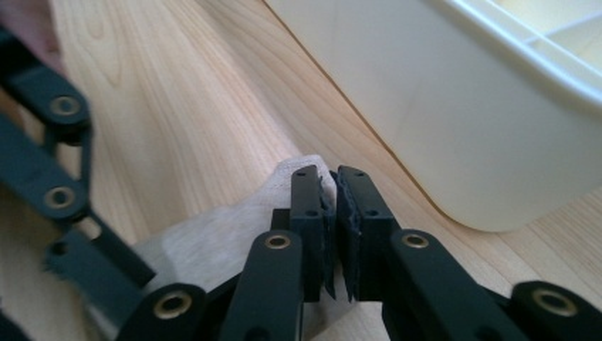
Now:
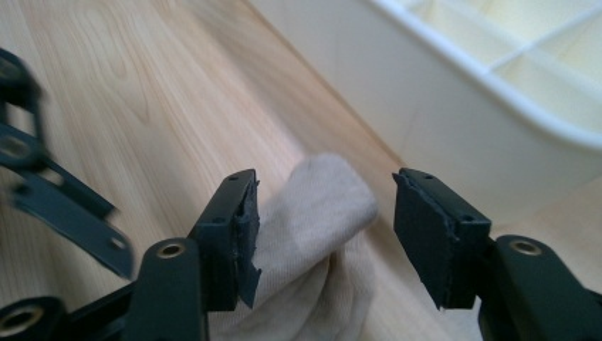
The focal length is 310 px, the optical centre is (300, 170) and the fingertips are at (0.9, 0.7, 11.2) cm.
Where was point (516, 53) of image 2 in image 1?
[536, 38]
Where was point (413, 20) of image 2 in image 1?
out of view
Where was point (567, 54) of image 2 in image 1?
[583, 53]
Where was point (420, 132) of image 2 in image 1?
[418, 115]
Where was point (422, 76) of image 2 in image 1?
[425, 38]
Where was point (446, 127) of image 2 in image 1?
[448, 104]
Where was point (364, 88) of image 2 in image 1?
[358, 65]
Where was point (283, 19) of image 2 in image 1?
out of view
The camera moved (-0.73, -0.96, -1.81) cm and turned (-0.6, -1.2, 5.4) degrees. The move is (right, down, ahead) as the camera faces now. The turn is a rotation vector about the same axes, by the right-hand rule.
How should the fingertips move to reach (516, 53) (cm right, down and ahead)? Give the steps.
Match in image 1: (536, 38)
Lens distortion: small
Corrected for the turn = (536, 38) rotated by (0.6, 1.2, -5.4) degrees = (534, 10)
Parallax in y = 10 - 53 = -43 px
Pixels from centre = 10 - 170 = -160 px
Depth = (focal length · move down - pixels from centre · move ahead) / parallax = (310 · (-0.96) - (-160) · (-1.81)) / (-43) = (-297.6 - 289.6) / (-43) = -587.2 / (-43) = 13.7 cm
Right of the camera = (x - centre x) · depth / focal length = (516 - 300) · 13.7 / 310 = 9.5 cm
Down from the camera = (y - centre y) · depth / focal length = (53 - 170) · 13.7 / 310 = -5.2 cm
Offset = (right, down, depth) - fingertips = (9.5, -5.2, 13.7) - (0.9, 0.7, 11.2) = (8.6, -5.9, 2.5) cm
Is that point where the fingertips would close? no
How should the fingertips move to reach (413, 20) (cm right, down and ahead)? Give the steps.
Match in image 1: out of view, so can't triangulate
Estimated depth ≈ 10.8 cm
Right of the camera = (x - centre x) · depth / focal length = (413 - 300) · 10.8 / 310 = 3.9 cm
Down from the camera = (y - centre y) · depth / focal length = (20 - 170) · 10.8 / 310 = -5.2 cm
Offset = (right, down, depth) - fingertips = (3.9, -5.2, 10.8) - (0.9, 0.7, 11.2) = (3.0, -5.9, -0.4) cm
Is that point where the fingertips would close? no
